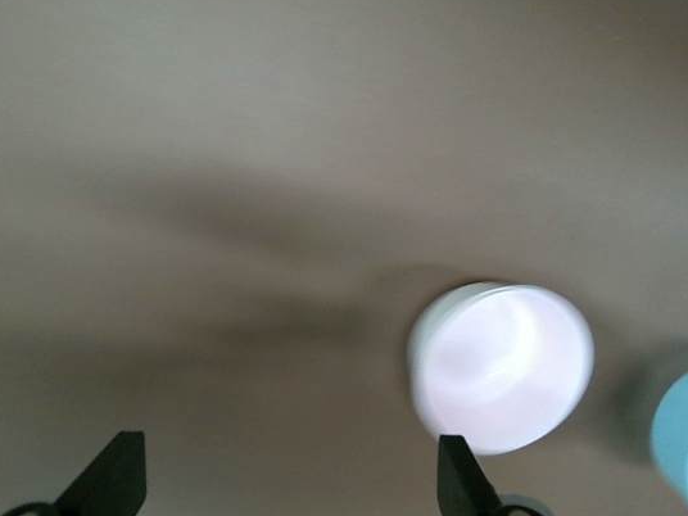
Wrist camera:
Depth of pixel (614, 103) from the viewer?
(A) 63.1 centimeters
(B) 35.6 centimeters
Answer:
(B)
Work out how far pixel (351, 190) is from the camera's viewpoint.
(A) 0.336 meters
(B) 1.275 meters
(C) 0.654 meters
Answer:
(A)
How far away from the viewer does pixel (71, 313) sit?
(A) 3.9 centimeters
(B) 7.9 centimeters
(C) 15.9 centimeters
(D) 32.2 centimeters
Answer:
(D)
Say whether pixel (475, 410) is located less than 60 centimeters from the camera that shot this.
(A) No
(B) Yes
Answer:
(B)
